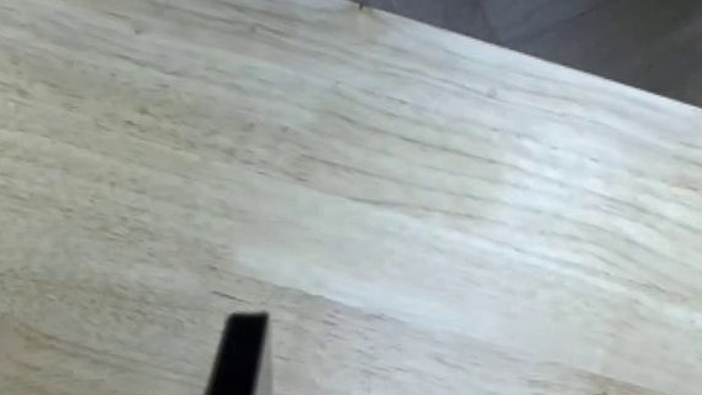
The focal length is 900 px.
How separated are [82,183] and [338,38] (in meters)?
0.137

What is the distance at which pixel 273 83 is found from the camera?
414 mm

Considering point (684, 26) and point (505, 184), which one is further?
point (684, 26)

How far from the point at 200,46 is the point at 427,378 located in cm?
19.3

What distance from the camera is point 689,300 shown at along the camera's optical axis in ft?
1.443

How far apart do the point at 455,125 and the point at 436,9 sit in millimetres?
691

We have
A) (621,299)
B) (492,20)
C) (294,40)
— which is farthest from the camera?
(492,20)

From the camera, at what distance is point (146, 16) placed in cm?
40.7

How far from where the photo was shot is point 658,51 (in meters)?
1.098

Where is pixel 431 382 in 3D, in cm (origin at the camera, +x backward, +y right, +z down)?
(-44.7, 4.0, 9.2)

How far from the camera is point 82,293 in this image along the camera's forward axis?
434mm

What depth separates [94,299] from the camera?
434 millimetres

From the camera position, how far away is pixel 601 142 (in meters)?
0.422

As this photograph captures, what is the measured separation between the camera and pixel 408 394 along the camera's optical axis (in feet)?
1.470

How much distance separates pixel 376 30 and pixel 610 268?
15.9cm

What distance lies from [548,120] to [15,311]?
26.9cm

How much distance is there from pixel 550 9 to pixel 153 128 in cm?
76.8

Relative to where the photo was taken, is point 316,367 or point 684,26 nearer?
point 316,367

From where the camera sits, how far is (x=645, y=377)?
17.66 inches

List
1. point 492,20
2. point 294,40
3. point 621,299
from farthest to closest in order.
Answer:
point 492,20, point 621,299, point 294,40

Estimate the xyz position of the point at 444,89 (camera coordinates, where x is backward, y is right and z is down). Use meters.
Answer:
(-0.416, 0.043, -0.049)

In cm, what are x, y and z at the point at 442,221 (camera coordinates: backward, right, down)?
(-42.9, 4.3, 1.2)

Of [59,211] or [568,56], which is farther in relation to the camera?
[568,56]
